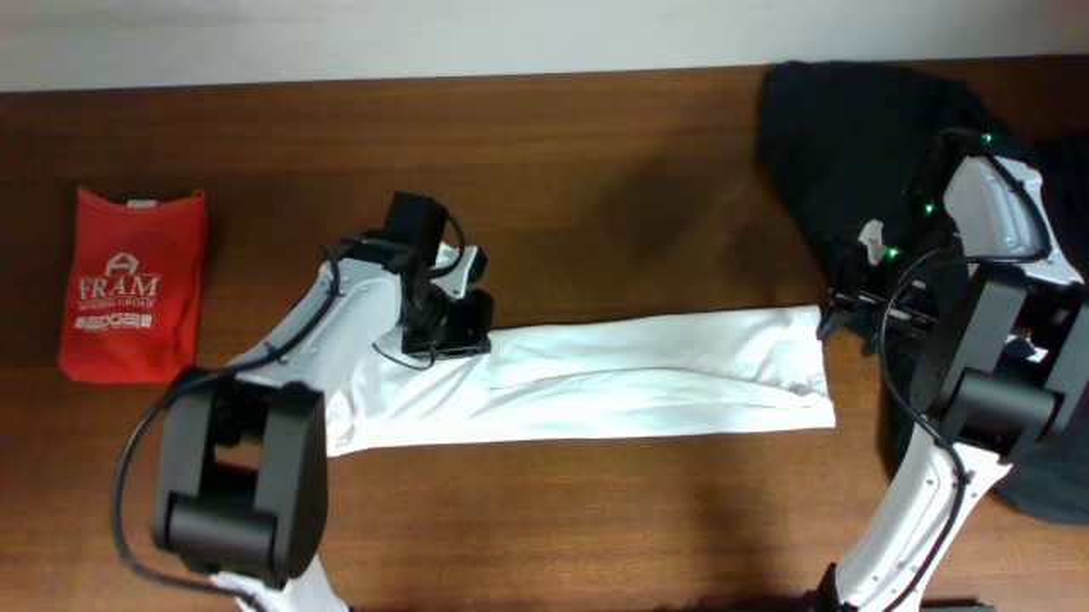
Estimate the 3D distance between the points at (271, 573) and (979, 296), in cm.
51.0
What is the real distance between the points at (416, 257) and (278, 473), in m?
0.259
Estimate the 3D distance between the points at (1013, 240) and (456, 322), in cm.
49.9
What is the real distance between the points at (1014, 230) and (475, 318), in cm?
48.8
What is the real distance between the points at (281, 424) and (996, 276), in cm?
49.0
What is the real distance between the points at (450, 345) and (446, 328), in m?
0.027
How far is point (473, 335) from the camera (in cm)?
80.2
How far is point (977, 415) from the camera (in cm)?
56.7
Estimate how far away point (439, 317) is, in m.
0.776
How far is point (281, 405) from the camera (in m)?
0.470
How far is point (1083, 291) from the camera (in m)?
0.544
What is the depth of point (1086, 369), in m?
0.543
